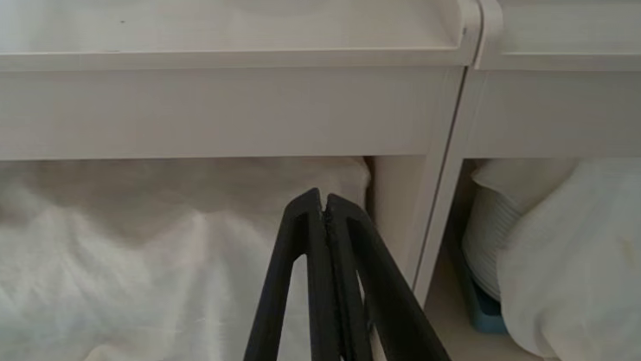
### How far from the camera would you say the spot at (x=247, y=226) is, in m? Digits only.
0.708

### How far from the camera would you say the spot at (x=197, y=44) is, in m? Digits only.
0.443

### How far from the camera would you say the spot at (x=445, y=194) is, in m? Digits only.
0.552

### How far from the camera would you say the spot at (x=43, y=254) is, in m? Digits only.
0.700

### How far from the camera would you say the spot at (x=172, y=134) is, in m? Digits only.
0.481

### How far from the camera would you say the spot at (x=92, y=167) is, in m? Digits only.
0.747

